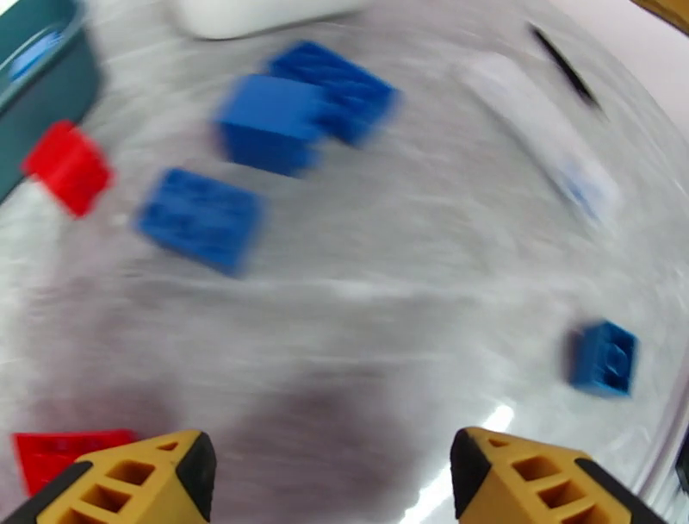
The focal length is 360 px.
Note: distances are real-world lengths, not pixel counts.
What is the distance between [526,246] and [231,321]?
143 mm

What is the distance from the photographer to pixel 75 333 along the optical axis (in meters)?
0.133

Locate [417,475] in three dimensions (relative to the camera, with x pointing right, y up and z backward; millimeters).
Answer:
(34, -84, -127)

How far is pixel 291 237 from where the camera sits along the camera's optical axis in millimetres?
154

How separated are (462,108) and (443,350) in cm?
13.8

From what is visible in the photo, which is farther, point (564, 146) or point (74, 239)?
point (564, 146)

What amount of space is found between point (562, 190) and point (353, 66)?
13.4cm

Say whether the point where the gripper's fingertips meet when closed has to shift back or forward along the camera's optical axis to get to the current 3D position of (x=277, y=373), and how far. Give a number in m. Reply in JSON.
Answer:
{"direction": "forward", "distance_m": 0.047}

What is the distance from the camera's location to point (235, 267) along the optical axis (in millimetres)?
138

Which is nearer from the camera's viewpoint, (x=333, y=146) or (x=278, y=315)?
(x=278, y=315)

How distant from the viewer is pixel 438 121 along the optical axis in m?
0.182

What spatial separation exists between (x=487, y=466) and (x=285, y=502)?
0.292 feet

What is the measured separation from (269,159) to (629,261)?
0.718 feet

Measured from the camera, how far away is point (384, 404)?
136 mm

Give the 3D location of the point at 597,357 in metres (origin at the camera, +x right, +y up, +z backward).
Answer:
(0.121, -0.040, -0.128)

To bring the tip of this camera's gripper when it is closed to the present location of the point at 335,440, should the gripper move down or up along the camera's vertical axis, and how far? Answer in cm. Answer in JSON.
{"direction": "down", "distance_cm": 1.8}

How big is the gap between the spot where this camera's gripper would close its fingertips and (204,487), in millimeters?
41

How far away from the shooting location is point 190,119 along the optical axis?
0.172 m

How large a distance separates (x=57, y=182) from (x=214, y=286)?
9.2 centimetres

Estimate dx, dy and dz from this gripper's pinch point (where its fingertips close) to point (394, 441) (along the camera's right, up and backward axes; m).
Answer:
(0.021, -0.020, -0.041)

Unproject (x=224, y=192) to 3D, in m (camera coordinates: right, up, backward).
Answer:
(-0.044, 0.031, -0.138)

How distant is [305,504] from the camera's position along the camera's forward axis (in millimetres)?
121

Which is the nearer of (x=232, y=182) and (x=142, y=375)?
(x=142, y=375)

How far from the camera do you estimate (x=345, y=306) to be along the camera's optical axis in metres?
0.147

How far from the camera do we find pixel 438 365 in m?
0.142
